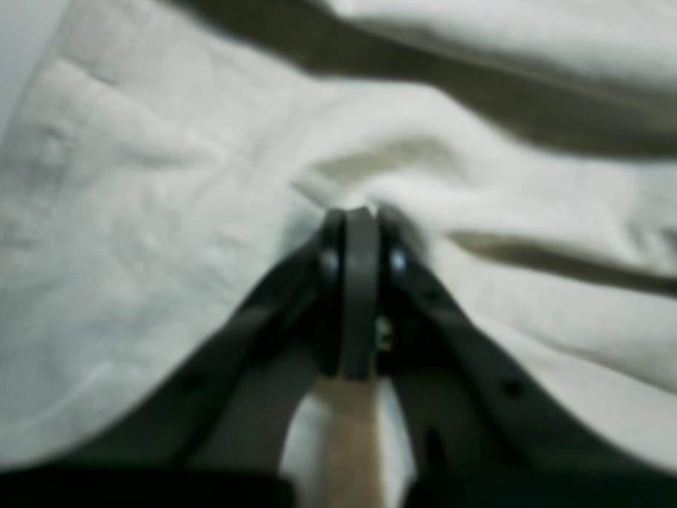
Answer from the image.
the spot at (85, 64) distance from viewpoint	11.4 centimeters.
depth at the spot at (288, 165)	12.0 centimeters.
the spot at (620, 378) z distance from camera	12.4 centimeters.
line length the spot at (474, 97) to the spot at (129, 267)	11.6 centimeters.
est. distance the spot at (85, 64) to the spot at (198, 26)	3.3 centimeters.
camera-to-spot at (675, 196) distance	11.5 centimeters.
